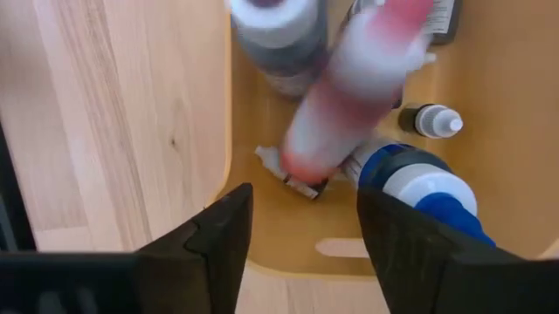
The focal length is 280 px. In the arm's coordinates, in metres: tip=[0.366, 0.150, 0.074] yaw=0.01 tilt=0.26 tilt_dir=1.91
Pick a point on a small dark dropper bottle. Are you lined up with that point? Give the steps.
Small dark dropper bottle: at (433, 121)
Where the gripper would land: (304, 177)
Offset right in the picture ≈ 0.065 m
Offset up in the picture ≈ 0.033 m
Picture right, in the arm's axes = (cos(yaw), sin(yaw)) = (cos(0.01), sin(0.01)) = (1.000, 0.010)
Picture up, in the arm's axes = (-sin(yaw), cos(yaw)) = (-0.010, 1.000)
Move = offset right × picture right + offset up × picture up = 0.065 × (1.000, 0.010) + 0.033 × (-0.010, 1.000) = (0.065, 0.034) m
Goal = tip + move = (0.366, 0.150) + (0.065, 0.034) = (0.431, 0.184) m
Distance to move = √(0.065² + 0.034²) = 0.073 m
Lined up (within 0.02 m)? 0.073 ≥ 0.02, so no
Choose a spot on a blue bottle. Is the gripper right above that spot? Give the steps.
Blue bottle: at (423, 188)
Where the gripper would land: (304, 177)
Offset right in the picture ≈ 0.037 m
Offset up in the picture ≈ 0.011 m (measured parallel to the ground, though from here the point appears below the landing spot)
Picture right, in the arm's axes = (cos(yaw), sin(yaw)) = (cos(0.01), sin(0.01)) = (1.000, 0.010)
Picture up, in the arm's axes = (-sin(yaw), cos(yaw)) = (-0.010, 1.000)
Move = offset right × picture right + offset up × picture up = 0.037 × (1.000, 0.010) + 0.011 × (-0.010, 1.000) = (0.037, 0.011) m
Goal = tip + move = (0.366, 0.150) + (0.037, 0.011) = (0.403, 0.161) m
Distance to move = √(0.037² + 0.011²) = 0.039 m
Lined up (within 0.02 m)? 0.039 ≥ 0.02, so no
